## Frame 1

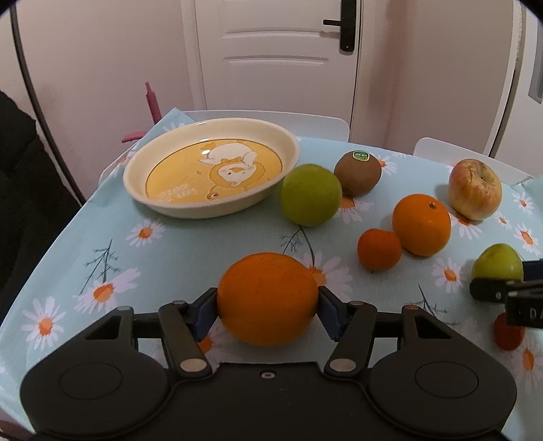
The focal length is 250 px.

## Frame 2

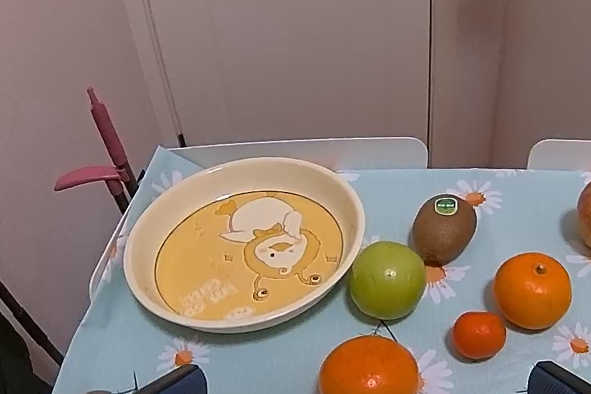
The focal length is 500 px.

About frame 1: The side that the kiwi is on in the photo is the right.
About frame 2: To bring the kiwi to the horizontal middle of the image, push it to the left.
